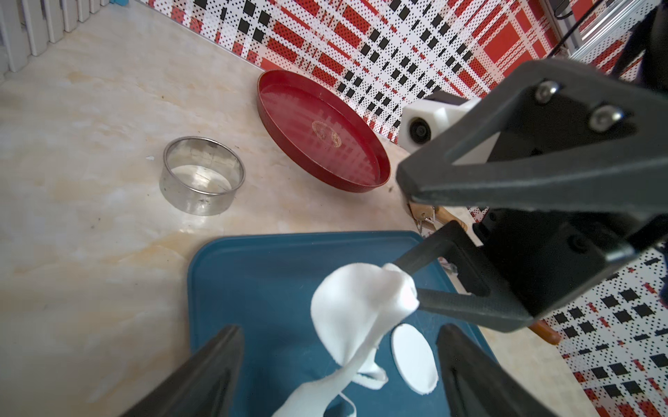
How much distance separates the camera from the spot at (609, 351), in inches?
around 19.9 in

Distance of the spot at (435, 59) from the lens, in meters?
around 0.615 m

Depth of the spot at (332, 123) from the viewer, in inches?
around 20.5 in

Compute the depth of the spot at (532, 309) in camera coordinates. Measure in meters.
around 0.125 m

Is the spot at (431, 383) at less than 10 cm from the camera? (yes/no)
no

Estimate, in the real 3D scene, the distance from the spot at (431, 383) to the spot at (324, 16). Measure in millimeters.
around 625 mm

